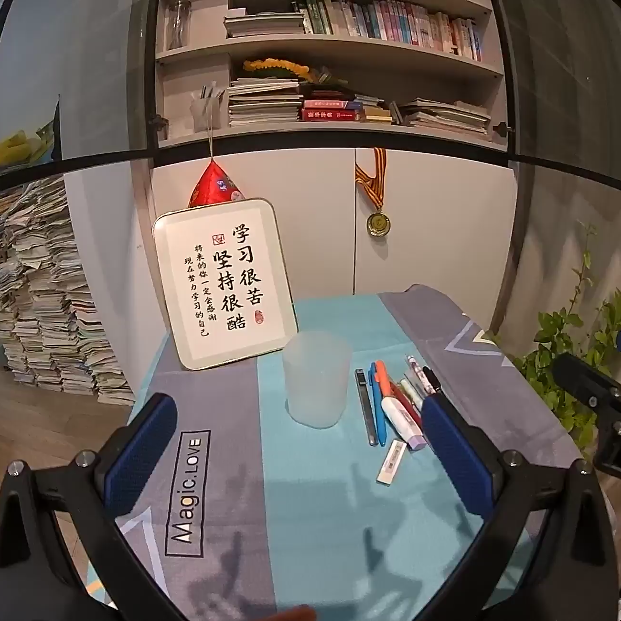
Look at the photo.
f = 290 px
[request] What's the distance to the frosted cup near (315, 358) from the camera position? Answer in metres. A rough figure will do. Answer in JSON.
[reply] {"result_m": 0.33}
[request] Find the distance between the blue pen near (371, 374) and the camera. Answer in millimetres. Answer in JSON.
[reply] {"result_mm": 395}
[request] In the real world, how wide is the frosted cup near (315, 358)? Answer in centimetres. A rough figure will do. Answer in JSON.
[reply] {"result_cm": 7}
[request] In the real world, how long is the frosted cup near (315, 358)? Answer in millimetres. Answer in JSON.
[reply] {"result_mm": 112}
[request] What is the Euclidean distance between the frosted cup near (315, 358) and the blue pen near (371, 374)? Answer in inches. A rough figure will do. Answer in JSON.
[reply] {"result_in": 4}
